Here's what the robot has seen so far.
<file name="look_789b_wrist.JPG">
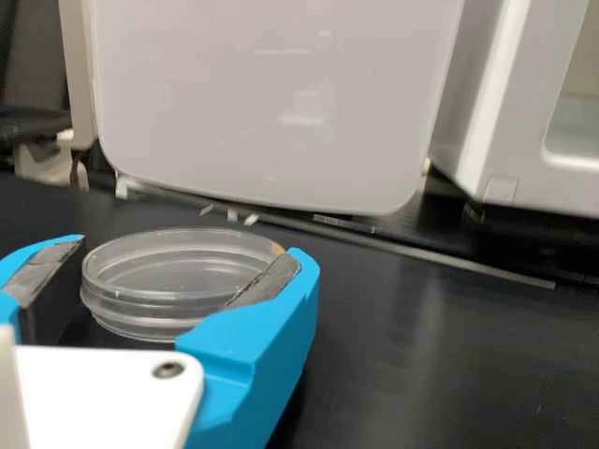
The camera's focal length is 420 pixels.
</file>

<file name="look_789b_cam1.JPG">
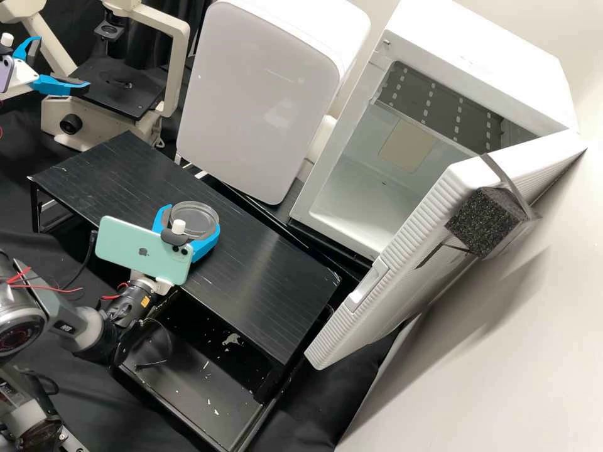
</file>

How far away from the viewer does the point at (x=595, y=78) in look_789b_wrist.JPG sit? approx. 0.502 meters
